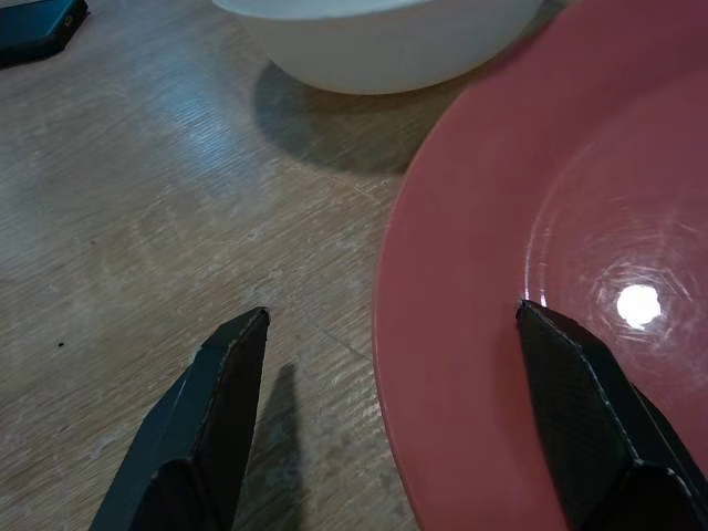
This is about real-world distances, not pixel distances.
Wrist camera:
Find the distance between the spot at [53, 30] and the spot at [597, 492]. Approximately 325 millimetres.
how far is the spot at [642, 464] from the spot at [332, 413] in real life Approximately 62 millimetres.
Depth-wise, which is further back, the spot at [332, 413] or the spot at [597, 492]? The spot at [332, 413].
I want the one farther from the camera, the spot at [167, 225] or the spot at [206, 32]. The spot at [206, 32].
